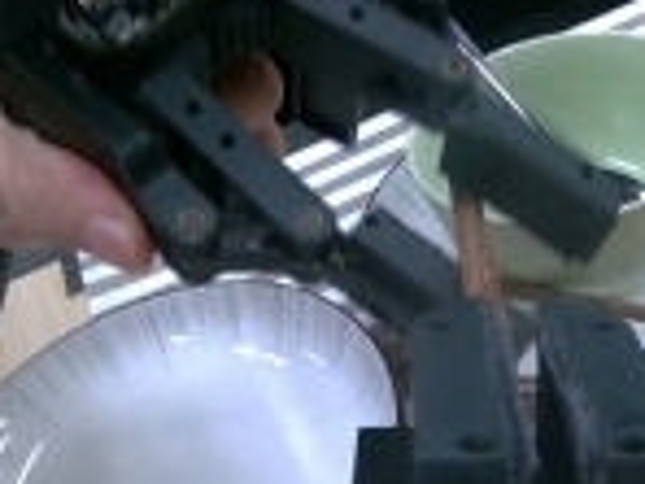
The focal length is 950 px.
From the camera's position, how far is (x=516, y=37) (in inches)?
61.61

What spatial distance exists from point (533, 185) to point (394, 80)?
0.136ft

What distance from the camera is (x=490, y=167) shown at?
0.204 metres

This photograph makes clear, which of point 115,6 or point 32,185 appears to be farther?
point 32,185

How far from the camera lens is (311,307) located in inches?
14.59

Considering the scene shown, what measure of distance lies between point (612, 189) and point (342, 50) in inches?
2.72

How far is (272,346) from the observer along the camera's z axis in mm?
383

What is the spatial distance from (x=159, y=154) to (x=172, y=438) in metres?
0.207

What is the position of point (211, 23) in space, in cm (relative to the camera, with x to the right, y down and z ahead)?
(-2.3, -4.7, 21.5)

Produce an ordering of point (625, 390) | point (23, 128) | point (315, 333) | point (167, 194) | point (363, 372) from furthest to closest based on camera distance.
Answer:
1. point (315, 333)
2. point (363, 372)
3. point (23, 128)
4. point (167, 194)
5. point (625, 390)

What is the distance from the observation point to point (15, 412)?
382mm

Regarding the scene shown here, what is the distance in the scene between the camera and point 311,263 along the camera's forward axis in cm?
19.0

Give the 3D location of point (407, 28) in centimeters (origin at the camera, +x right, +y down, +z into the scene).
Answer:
(2.0, -4.7, 21.4)

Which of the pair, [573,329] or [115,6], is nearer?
[573,329]

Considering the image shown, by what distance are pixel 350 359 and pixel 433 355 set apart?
0.256m

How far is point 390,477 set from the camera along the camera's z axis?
8.7 centimetres

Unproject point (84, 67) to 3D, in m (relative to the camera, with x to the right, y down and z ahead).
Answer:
(-0.047, -0.035, 0.200)

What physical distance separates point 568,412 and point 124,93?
0.452ft

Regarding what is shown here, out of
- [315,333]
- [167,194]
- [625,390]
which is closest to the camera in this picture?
[625,390]

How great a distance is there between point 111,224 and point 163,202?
0.015 metres

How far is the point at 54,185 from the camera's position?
21.4cm

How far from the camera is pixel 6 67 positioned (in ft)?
0.658
